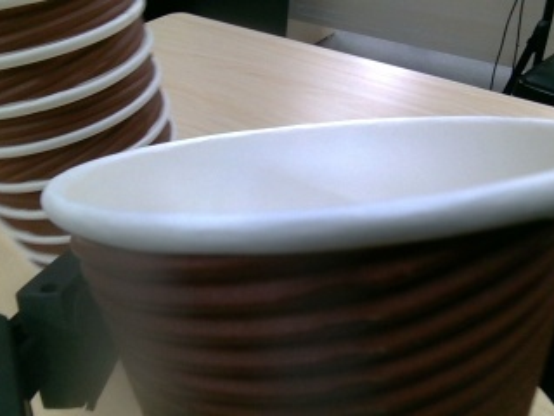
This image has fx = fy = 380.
Query: What's the depth of the spot at pixel <319, 23> in this frame, in cm? Reply in plain English.
Result: The estimated depth of the spot at pixel <319, 23> from the camera is 178.0 cm.
Query: Give the depth of the spot at pixel <399, 25> relative to the camera. (Unit: cm) Reply in plain English.
Result: From where the picture was taken, the spot at pixel <399, 25> is about 154.9 cm away.
Query: 30 cm: is the spot at pixel <187, 85> farther than that from the camera? Return a boolean.
Result: True
Query: depth of the spot at pixel <347, 42>
(Unit: cm) Reply in plain English.
Result: The camera depth at the spot at pixel <347, 42> is 183.5 cm.
Query: how far past the spot at pixel <28, 356> is the spot at pixel <30, 234>, depth-wise
(Unit: cm) Reply in plain English.
Result: The extra depth of the spot at pixel <30, 234> over the spot at pixel <28, 356> is 8.3 cm.
Query: Check whether the distance from the camera to the spot at pixel <232, 32> is below 20 cm. Return a boolean.
Result: False
